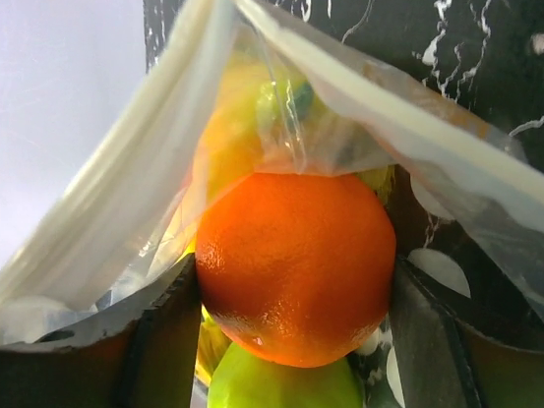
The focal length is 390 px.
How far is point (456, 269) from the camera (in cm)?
13.1
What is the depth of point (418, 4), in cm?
13.1
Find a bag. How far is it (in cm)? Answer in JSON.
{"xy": [268, 88], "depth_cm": 13.3}
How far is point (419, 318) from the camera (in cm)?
10.4
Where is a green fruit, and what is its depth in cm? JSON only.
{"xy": [264, 401], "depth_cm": 16.3}
